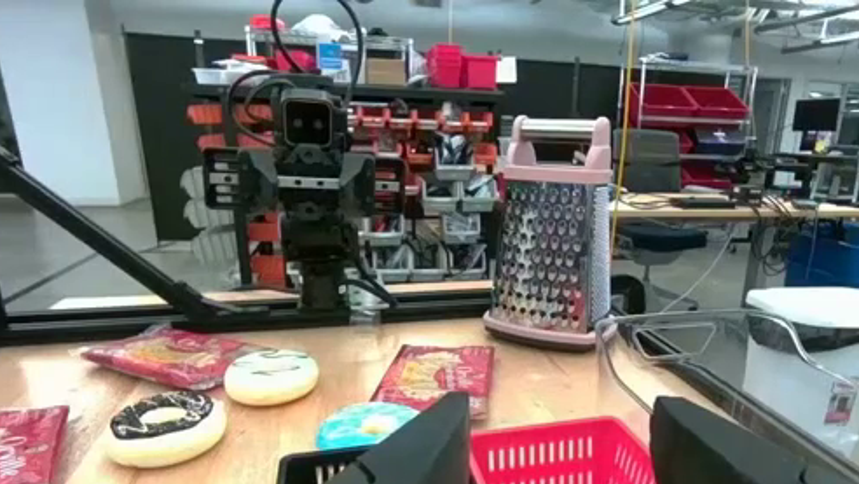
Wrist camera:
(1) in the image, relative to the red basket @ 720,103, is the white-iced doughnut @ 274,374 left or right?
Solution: left
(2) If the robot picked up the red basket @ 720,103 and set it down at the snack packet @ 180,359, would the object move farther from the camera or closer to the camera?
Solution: closer
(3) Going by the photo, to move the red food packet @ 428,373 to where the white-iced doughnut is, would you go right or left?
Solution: left
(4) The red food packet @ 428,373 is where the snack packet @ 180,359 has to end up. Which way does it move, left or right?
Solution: right
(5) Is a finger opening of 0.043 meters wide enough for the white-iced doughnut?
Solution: no
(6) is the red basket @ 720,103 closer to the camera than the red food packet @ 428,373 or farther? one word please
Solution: farther
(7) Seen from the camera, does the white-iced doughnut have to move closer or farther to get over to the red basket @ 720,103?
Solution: farther
